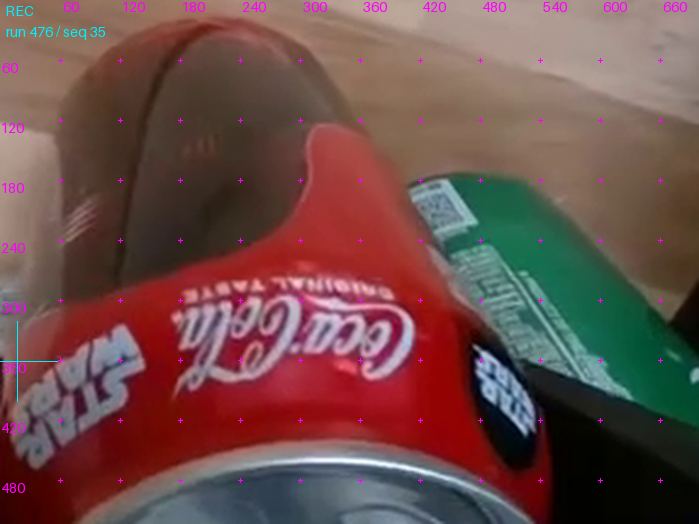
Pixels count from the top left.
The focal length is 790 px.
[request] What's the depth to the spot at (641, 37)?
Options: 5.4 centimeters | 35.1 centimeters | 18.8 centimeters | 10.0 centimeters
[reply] 18.8 centimeters
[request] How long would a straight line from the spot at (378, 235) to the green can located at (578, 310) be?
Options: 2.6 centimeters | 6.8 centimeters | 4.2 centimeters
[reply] 6.8 centimeters
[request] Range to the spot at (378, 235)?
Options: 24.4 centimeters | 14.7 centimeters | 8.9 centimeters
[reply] 8.9 centimeters
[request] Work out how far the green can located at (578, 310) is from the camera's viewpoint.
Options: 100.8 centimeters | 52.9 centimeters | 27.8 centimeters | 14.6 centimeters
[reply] 14.6 centimeters
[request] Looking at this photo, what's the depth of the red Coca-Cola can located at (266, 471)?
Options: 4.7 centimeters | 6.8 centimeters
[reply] 6.8 centimeters
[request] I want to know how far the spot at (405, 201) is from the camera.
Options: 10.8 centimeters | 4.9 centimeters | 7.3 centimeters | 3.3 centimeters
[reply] 10.8 centimeters
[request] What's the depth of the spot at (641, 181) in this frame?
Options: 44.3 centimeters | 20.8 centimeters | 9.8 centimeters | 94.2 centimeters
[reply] 20.8 centimeters
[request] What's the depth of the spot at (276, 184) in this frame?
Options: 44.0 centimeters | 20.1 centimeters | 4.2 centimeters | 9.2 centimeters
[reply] 9.2 centimeters
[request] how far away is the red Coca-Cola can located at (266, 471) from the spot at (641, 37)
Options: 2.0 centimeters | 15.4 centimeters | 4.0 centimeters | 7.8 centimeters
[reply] 15.4 centimeters
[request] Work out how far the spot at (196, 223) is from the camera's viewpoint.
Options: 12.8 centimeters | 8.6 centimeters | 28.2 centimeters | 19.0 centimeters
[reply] 8.6 centimeters
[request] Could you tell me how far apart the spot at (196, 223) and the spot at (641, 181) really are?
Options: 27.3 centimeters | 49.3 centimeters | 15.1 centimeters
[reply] 15.1 centimeters
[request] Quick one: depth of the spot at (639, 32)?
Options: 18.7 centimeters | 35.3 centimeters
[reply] 18.7 centimeters
